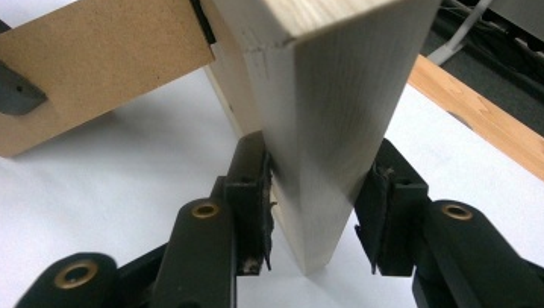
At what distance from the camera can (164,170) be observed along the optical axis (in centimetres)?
23.3

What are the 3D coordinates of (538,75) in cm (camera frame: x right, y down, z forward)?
(132.2, -39.0, 158.2)

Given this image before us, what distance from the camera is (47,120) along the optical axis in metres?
0.19

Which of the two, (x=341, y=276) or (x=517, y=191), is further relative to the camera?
(x=517, y=191)

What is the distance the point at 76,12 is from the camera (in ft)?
0.53

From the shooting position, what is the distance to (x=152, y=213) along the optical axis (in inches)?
8.44

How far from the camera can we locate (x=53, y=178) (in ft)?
0.70

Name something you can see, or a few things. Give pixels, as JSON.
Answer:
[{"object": "hinge", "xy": [199, 11]}]

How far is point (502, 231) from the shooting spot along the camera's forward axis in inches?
10.27

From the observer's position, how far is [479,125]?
36.1 centimetres

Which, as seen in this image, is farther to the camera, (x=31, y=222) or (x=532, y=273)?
(x=31, y=222)

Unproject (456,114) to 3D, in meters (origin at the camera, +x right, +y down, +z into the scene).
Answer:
(0.208, -0.044, 0.364)

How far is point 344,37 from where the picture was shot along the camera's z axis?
0.04 meters

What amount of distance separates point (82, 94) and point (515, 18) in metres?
1.67

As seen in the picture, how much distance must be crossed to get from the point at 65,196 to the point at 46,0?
211mm

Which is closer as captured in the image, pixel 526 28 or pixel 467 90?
pixel 467 90

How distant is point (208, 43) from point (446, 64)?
5.279 feet

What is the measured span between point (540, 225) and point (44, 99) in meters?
0.37
